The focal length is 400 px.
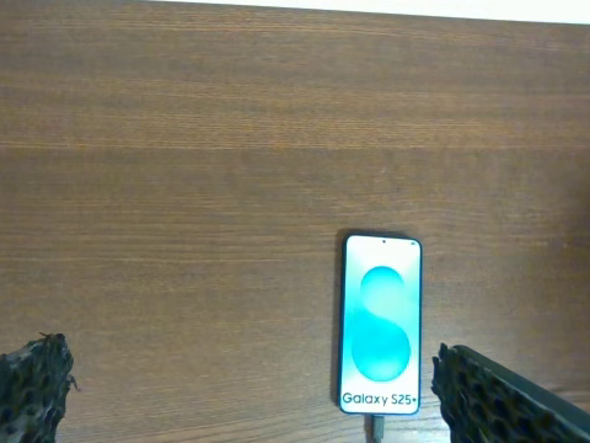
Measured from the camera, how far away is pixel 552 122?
1.500 ft

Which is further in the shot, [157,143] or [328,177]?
[328,177]

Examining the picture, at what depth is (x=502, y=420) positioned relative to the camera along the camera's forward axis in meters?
0.079

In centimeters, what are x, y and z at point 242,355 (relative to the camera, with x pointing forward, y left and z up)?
(34.7, 4.6, -11.7)

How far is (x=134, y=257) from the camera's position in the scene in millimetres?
338

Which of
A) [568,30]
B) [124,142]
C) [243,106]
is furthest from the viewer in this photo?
[568,30]

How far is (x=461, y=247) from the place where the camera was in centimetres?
41.0

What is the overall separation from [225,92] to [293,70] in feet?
0.237

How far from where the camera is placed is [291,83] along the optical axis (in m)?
0.395

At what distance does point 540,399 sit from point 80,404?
346 millimetres

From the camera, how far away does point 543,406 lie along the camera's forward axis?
0.225 ft

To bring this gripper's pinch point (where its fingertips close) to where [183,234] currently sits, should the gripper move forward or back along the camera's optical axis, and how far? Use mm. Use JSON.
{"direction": "forward", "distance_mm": 256}

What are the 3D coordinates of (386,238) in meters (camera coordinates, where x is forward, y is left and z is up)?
(0.383, -0.085, -0.016)

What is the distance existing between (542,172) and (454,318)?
7.37 inches

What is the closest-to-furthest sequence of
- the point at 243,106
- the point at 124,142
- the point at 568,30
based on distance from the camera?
the point at 124,142 → the point at 243,106 → the point at 568,30

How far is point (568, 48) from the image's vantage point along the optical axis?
47.7 cm

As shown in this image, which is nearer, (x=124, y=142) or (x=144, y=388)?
(x=144, y=388)

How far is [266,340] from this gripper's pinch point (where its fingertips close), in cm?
26.9

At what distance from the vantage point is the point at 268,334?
0.355 metres

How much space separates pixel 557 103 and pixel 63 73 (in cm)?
51.3

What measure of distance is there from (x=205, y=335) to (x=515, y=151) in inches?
14.50

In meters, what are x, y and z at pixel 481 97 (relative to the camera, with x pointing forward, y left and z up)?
(0.442, -0.197, 0.132)

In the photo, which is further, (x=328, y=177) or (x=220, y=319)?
(x=328, y=177)

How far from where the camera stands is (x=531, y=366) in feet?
1.339

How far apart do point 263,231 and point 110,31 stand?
23.9cm

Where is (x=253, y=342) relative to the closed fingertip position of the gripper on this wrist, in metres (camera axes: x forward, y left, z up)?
(0.256, 0.028, -0.073)

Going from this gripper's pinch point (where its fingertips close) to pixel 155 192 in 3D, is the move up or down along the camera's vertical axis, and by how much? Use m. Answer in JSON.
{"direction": "up", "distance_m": 0.060}
